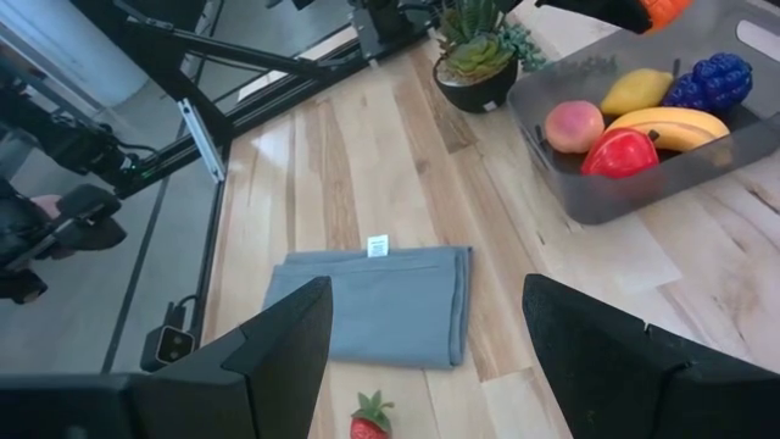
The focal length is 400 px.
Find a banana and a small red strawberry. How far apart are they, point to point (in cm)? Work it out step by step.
Banana: at (686, 127), depth ≈ 32.8 cm
Small red strawberry: at (369, 415), depth ≈ 31.6 cm
Gap in the image plane ≈ 35.3 cm
Depth gap = 32.8 − 31.6 = 1.2 cm
Straight-line distance = √(gap in the image plane² + depth gap²) = √(35.3² + 1.2²) = 35.3 cm
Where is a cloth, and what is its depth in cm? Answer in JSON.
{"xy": [399, 290], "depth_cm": 38.9}
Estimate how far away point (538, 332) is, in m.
0.097
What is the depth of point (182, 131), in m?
2.995
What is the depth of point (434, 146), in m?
0.500
